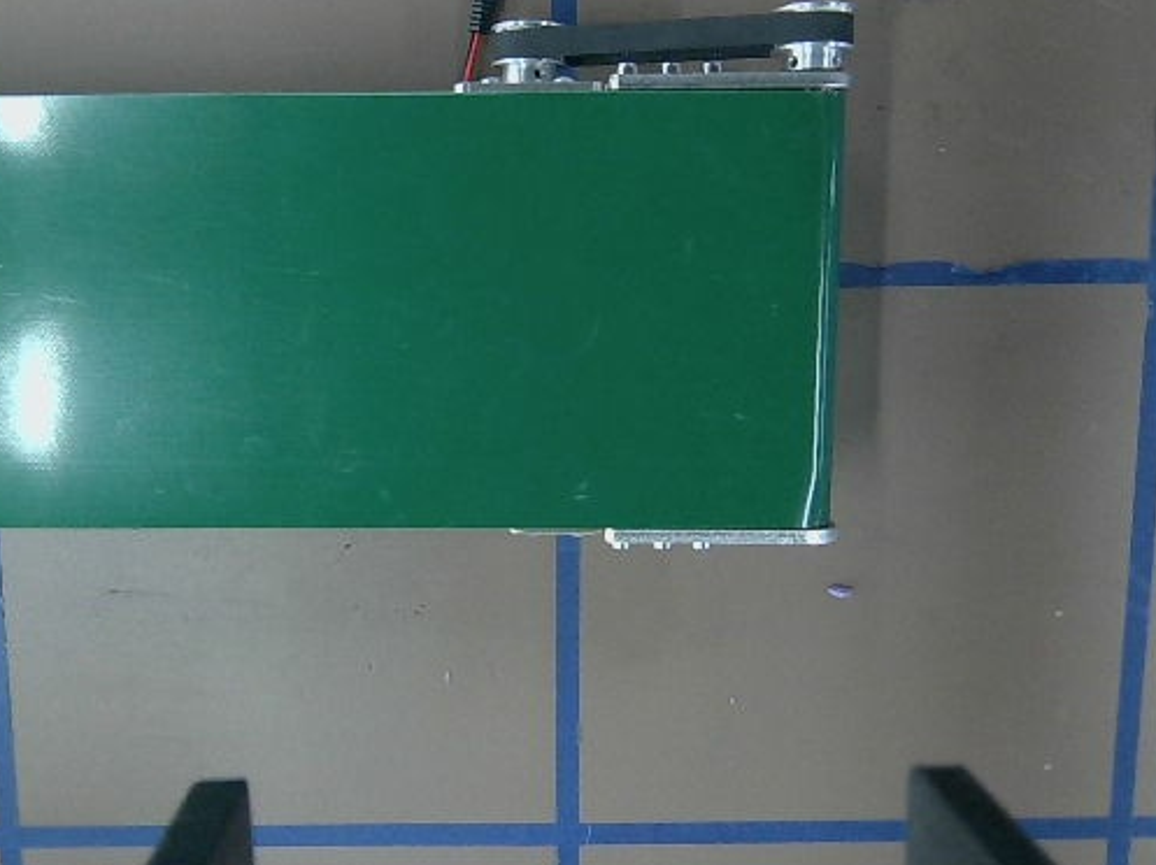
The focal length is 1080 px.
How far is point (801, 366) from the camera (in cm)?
37.2
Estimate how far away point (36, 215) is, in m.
0.37
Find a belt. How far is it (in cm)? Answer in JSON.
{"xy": [289, 303], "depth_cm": 37.4}
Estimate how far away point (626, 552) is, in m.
0.45
